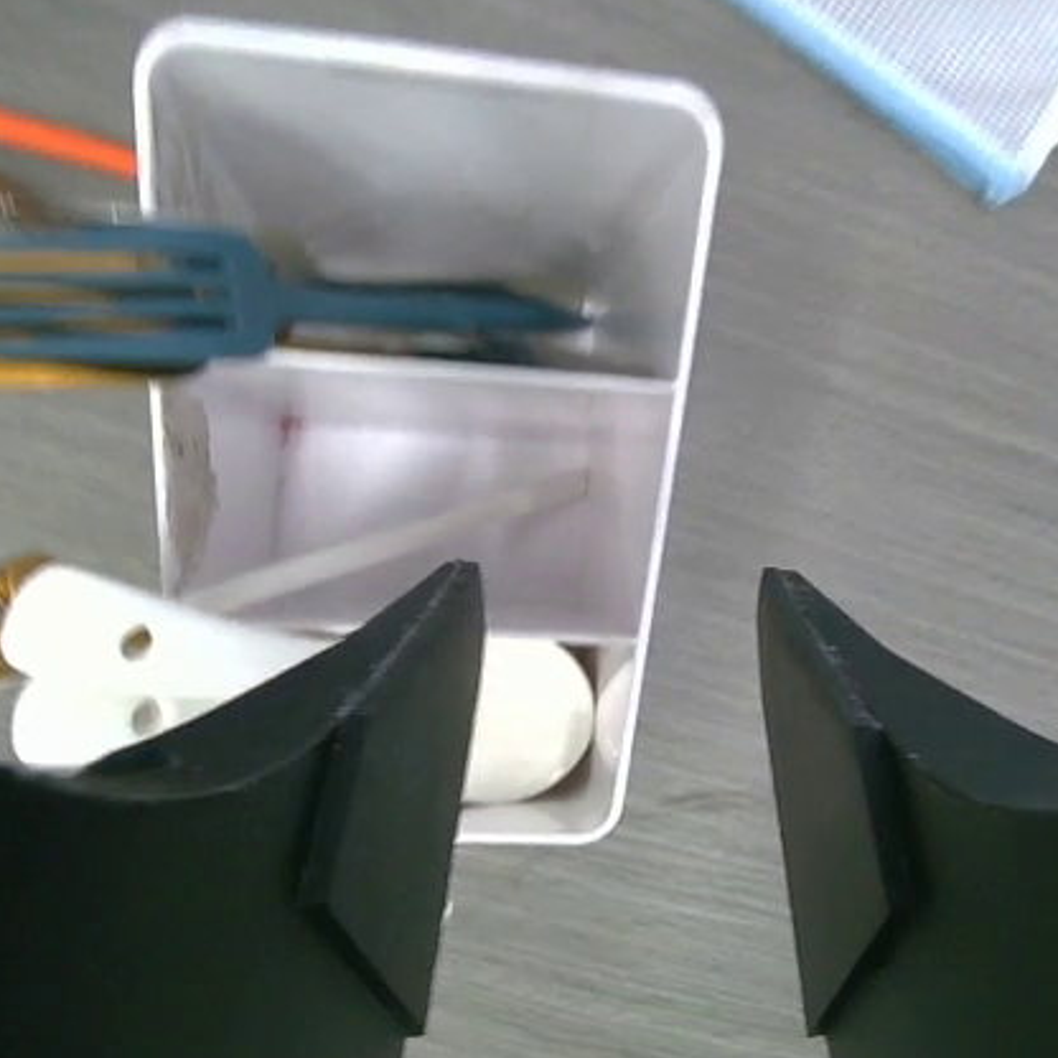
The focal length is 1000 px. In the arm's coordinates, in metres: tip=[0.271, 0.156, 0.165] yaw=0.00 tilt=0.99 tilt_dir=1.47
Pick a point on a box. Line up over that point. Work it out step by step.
Box: at (408, 158)
Spot straight below the gripper: (552, 588)
Offset right in the picture ≈ -0.036 m
Offset up in the picture ≈ 0.083 m
Picture right, in the arm's axes = (cos(yaw), sin(yaw)) = (cos(0.00), sin(0.00)) = (1.000, 0.000)
Picture up, in the arm's axes = (-sin(yaw), cos(yaw)) = (0.000, 1.000)
Move = offset right × picture right + offset up × picture up = -0.036 × (1.000, 0.000) + 0.083 × (0.000, 1.000) = (-0.036, 0.083) m
Goal = tip + move = (0.271, 0.156) + (-0.036, 0.083) = (0.235, 0.239) m
Length of the move = √((-0.036)² + 0.083²) = 0.090 m
Lined up to begin with (within 0.02 m)? 0.090 ≥ 0.02, so no
